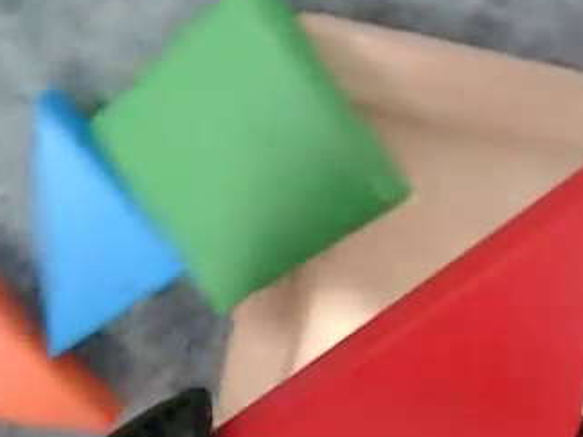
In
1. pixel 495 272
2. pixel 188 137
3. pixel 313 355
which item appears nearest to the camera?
pixel 495 272

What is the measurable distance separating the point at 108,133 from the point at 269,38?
0.03 meters

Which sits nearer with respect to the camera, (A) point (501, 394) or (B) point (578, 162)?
(A) point (501, 394)

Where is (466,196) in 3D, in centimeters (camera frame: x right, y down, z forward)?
(2.9, -0.4, 13.5)

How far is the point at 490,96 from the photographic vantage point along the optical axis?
0.12 meters

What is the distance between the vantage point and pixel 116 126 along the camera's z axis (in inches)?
4.73

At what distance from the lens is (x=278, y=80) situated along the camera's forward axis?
0.11m

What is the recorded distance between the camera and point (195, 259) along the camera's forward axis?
0.413 ft

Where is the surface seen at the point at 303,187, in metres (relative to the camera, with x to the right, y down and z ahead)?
(0.002, -0.004, 0.115)

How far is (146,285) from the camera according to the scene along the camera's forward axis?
13.3 cm

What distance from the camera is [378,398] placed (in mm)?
104

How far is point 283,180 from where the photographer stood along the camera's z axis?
0.12 metres

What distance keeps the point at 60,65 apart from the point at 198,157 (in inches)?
1.09

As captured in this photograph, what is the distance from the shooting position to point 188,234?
0.408 ft

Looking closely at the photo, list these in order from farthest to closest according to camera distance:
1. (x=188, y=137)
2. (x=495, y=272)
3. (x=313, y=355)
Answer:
(x=313, y=355) > (x=188, y=137) > (x=495, y=272)

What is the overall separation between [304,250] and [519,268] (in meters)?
0.03

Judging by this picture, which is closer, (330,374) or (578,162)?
(330,374)

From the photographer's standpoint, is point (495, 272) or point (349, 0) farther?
point (349, 0)

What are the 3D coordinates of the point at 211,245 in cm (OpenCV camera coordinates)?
(-1.2, 0.4, 12.4)

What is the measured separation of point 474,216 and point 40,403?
0.08m

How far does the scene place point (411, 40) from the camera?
0.383 feet

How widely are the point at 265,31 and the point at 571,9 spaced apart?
0.05 metres
